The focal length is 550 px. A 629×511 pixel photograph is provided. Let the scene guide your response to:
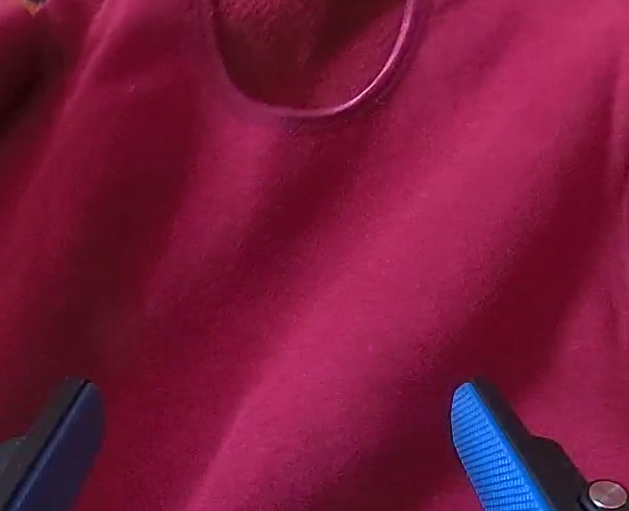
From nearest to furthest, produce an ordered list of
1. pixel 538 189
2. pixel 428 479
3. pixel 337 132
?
pixel 428 479
pixel 538 189
pixel 337 132

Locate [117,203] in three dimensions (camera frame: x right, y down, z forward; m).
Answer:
(-0.070, -0.018, 0.185)

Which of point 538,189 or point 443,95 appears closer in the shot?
point 538,189

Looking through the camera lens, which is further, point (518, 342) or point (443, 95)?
point (443, 95)

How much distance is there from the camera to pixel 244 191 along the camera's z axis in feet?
0.625

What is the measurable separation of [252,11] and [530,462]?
18.6cm

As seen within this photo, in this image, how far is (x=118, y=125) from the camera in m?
0.191

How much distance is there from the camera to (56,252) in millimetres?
178

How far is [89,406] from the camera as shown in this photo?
0.102 m

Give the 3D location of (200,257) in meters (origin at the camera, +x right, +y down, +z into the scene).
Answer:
(-0.039, 0.001, 0.185)

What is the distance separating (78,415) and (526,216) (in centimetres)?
14.5

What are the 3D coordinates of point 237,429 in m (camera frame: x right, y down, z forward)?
(-0.024, 0.056, 0.167)

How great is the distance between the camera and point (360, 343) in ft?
0.548

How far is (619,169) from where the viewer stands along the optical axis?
0.561 feet

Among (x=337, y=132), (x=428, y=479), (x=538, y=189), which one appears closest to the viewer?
(x=428, y=479)

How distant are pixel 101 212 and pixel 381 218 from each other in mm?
99

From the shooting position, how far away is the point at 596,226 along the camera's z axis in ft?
0.552

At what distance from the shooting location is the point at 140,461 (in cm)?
16.6

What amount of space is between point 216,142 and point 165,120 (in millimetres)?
22

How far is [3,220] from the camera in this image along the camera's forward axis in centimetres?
19.2

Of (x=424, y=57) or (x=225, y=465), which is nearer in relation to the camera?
(x=225, y=465)

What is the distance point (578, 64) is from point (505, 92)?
32mm

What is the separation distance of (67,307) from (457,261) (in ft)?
0.437
